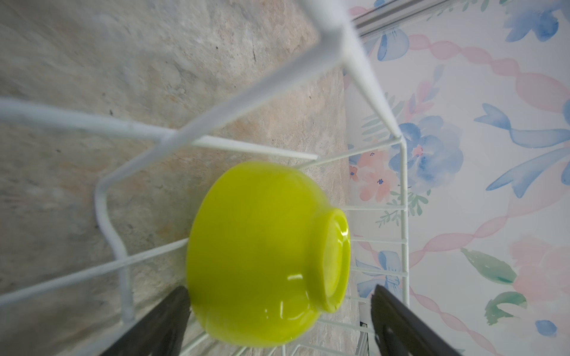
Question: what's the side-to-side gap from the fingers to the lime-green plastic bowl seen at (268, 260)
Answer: 0.4 centimetres to the left

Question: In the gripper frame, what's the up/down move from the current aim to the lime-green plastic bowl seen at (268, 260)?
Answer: 2.2 centimetres up

